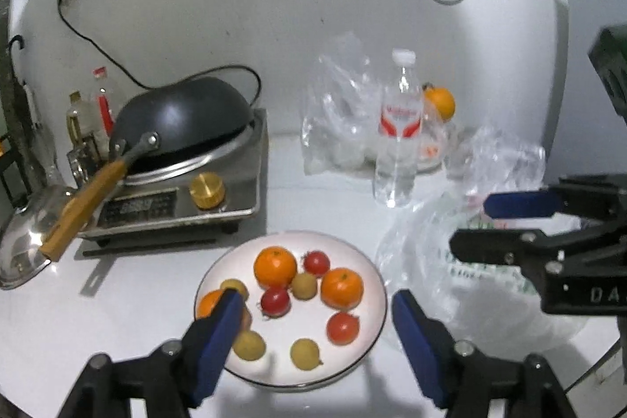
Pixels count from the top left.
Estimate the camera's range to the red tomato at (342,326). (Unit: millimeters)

The red tomato at (342,326) sits about 214 millimeters away.

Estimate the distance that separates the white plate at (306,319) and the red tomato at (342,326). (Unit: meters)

They're about 0.044 meters apart.

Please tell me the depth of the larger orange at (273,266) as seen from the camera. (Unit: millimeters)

Looks like 253 millimeters.

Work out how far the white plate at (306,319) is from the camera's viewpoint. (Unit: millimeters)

The white plate at (306,319) sits about 245 millimeters away.

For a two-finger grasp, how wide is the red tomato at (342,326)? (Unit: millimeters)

Somewhere near 28 millimeters.

